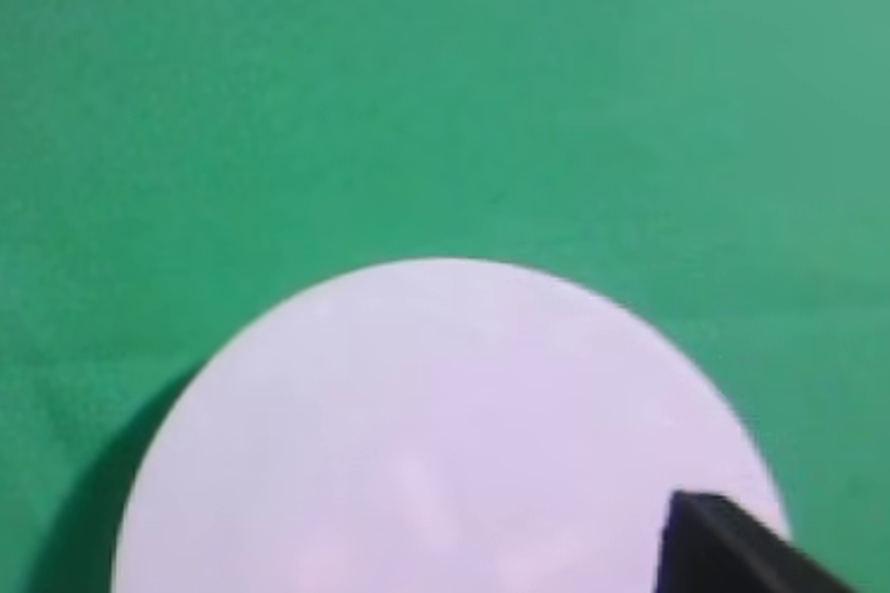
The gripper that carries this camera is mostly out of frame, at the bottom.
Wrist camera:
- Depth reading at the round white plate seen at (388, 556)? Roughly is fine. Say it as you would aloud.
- twenty centimetres
